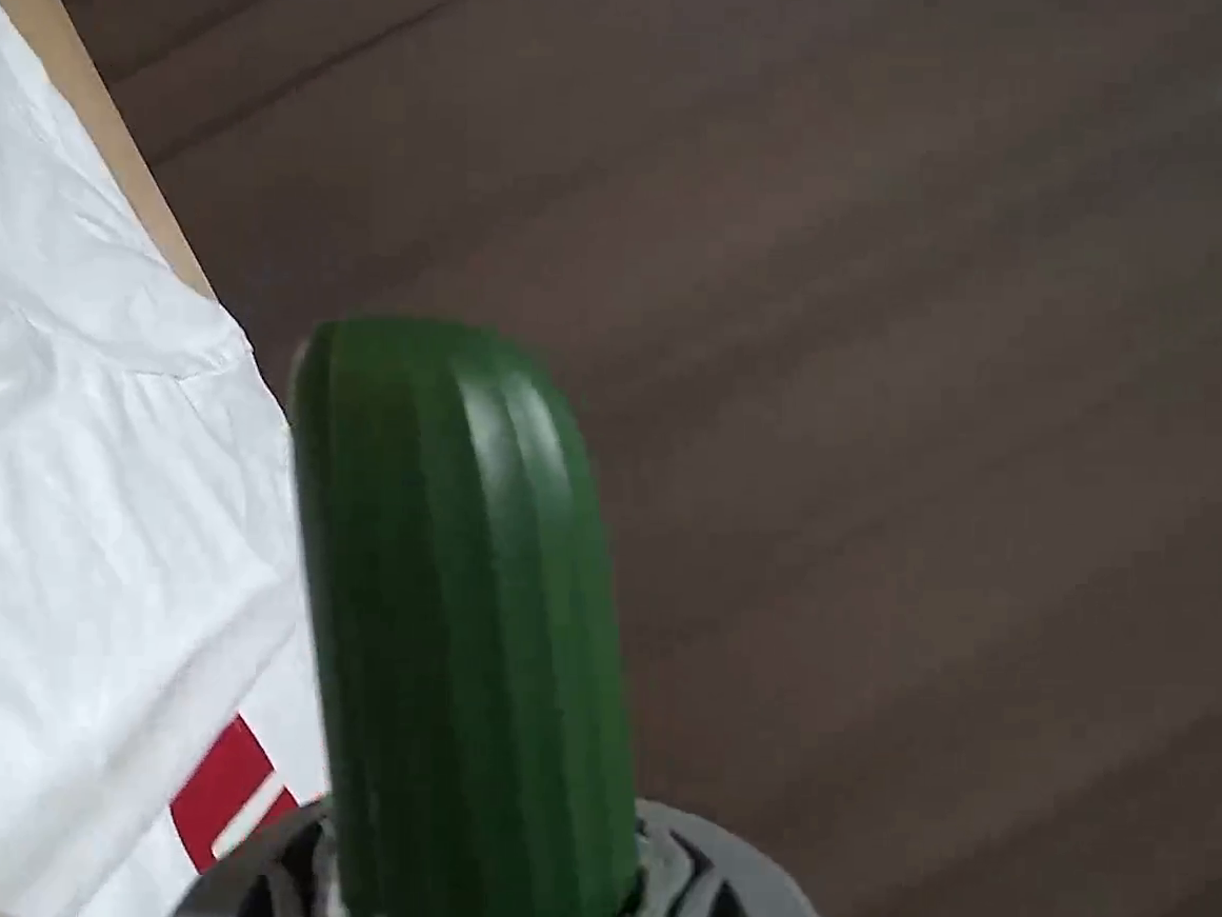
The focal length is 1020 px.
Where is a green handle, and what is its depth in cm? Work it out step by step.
Location: (468, 700)
Edges: (334, 827), (633, 796)
Span in pixels = sqrt((633 - 334)**2 + (827 - 796)**2) = 301 px
Physical span ~ 2.8 cm
Depth = focal length * physical span / span in pixels = 1020 * 2.8 / 301 = 9.5 cm
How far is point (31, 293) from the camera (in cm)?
24.2
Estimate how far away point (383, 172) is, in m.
0.981
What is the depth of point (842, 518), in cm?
104.6
